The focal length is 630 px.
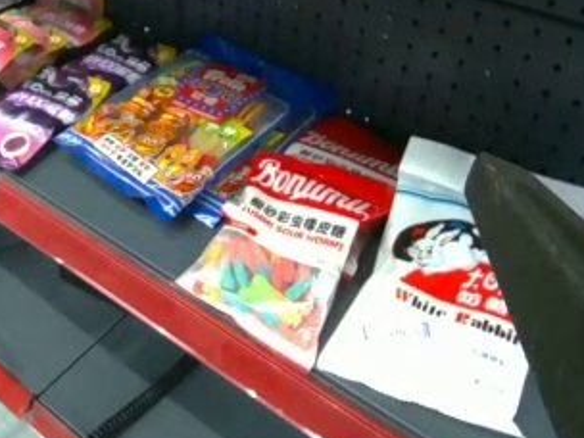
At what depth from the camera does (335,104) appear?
70.1 cm

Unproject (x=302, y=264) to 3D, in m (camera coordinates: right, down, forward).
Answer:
(0.007, 0.037, 0.520)

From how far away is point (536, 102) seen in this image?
1.976ft

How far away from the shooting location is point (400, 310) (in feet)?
1.630

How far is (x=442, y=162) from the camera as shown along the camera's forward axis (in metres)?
0.567

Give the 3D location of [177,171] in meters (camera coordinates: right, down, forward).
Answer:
(-0.104, -0.042, 0.574)

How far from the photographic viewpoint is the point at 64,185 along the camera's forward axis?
587mm

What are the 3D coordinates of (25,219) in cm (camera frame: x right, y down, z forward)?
(-25.4, 0.2, 57.6)

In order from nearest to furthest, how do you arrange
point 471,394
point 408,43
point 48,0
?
point 471,394 → point 408,43 → point 48,0

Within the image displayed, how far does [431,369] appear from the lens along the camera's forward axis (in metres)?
0.481

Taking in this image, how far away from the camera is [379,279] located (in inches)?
20.16

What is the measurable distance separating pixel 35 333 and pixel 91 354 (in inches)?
3.92

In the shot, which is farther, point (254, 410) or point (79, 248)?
point (254, 410)

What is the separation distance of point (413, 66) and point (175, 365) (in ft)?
1.793

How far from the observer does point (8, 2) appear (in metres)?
0.830

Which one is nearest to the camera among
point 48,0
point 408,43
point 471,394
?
point 471,394

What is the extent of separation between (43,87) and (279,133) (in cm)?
27.7

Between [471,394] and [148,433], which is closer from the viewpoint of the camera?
[471,394]

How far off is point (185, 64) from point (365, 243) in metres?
0.295

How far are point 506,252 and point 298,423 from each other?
396mm

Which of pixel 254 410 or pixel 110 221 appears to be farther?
pixel 254 410

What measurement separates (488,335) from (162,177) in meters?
0.291

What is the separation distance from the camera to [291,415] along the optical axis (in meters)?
0.494
